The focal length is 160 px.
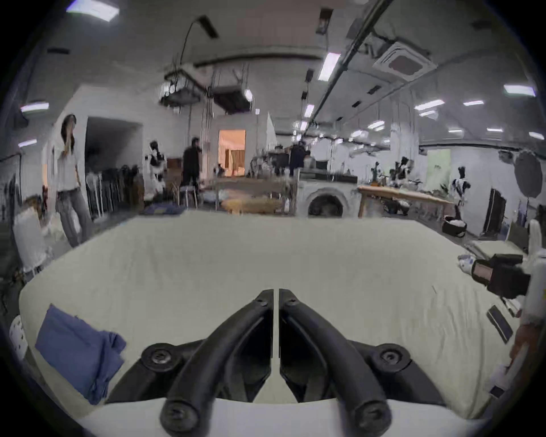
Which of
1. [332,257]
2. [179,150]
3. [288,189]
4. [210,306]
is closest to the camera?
[210,306]

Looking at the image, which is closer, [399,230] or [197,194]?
[399,230]

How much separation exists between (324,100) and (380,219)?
604.0 cm

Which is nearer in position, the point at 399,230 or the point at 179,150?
the point at 399,230

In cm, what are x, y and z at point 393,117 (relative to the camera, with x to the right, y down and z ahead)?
(497.9, -421.9, 464.2)

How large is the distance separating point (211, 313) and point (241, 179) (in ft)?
4.536

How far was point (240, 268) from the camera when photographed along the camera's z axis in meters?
0.449

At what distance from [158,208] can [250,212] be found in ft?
2.985

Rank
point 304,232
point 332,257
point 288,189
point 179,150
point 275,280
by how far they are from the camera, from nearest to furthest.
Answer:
1. point 275,280
2. point 332,257
3. point 304,232
4. point 288,189
5. point 179,150

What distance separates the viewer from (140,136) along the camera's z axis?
10.429ft

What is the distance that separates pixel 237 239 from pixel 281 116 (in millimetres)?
8876

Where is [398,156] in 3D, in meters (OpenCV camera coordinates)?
(4.964, -2.482, 4.888)

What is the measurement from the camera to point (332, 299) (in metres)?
0.341

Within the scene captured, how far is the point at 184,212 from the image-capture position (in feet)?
3.096

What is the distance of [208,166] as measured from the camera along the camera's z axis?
6003mm

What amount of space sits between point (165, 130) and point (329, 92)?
5.659 metres

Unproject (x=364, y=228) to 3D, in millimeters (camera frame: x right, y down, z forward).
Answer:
(510, 51, 817)

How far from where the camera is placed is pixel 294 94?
22.696ft

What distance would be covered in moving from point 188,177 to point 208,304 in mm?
3323

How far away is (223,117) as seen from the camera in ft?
18.073

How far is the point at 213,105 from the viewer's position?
5301 mm

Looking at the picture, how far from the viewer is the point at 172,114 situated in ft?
13.943

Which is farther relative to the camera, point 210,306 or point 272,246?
point 272,246
